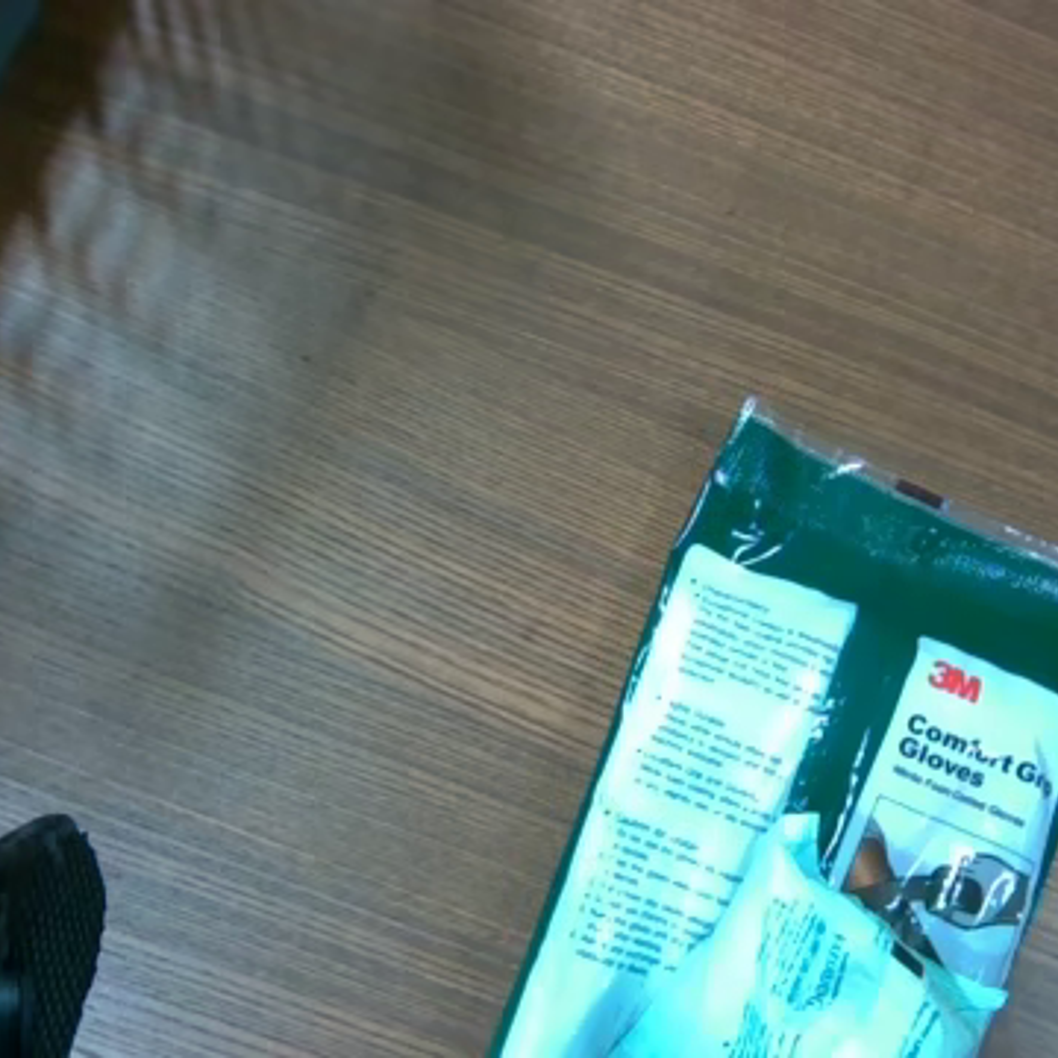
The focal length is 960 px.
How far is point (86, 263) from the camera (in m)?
0.283
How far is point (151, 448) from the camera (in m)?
0.276
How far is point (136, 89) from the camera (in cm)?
29.4
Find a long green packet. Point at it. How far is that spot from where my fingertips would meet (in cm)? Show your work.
Where the fingertips would meet: pixel (590, 869), depth ≈ 9.5 cm
Long green packet: pixel (868, 689), depth ≈ 26.8 cm
Forward = object depth - fingertip depth = 26.8 - 9.5 = 17.3 cm
Right of the fingertips ≈ 7.6 cm
Down from the fingertips ≈ 1.1 cm
Total distance = sqrt(forward^2 + right^2 + down^2) = sqrt(17.3^2 + 7.6^2 + 1.1^2) = 18.9 cm
